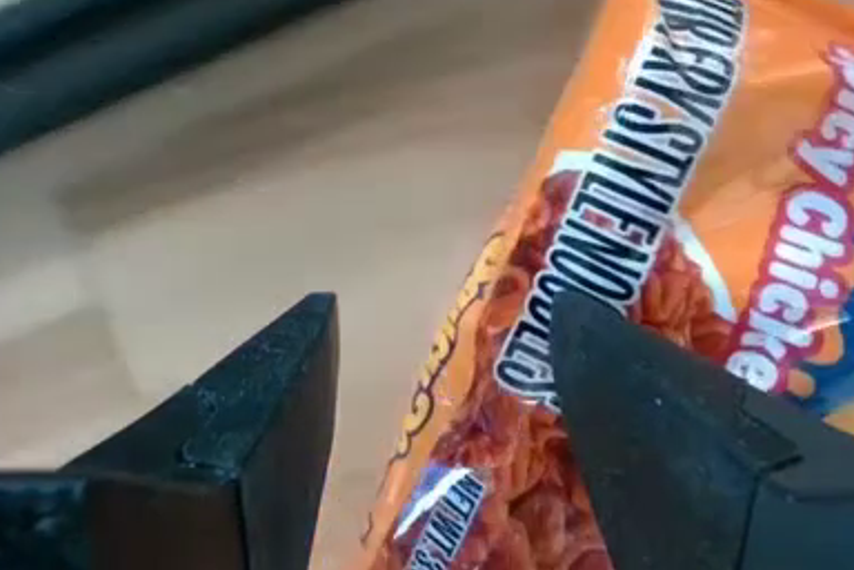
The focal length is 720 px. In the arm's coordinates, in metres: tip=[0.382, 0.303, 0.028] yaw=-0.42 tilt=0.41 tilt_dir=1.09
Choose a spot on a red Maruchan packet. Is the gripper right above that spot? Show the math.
Red Maruchan packet: at (803, 190)
Spot straight below the gripper: (431, 306)
Error right in the picture ≈ 0.052 m
Error up in the picture ≈ 0.020 m
Picture right, in the arm's axes = (cos(yaw), sin(yaw)) = (cos(-0.42), sin(-0.42)) = (0.913, -0.408)
Picture up, in the arm's axes = (-sin(yaw), cos(yaw)) = (0.408, 0.913)
Move = error right * picture right + error up * picture up = 0.052 * (0.913, -0.408) + 0.020 * (0.408, 0.913) = (0.056, -0.003) m
Goal = tip + move = (0.382, 0.303) + (0.056, -0.003) = (0.438, 0.300) m
Length of the move = sqrt(0.056^2 + (-0.003)^2) = 0.056 m
Lined up (within 0.02 m)? 0.056 >= 0.02, so no
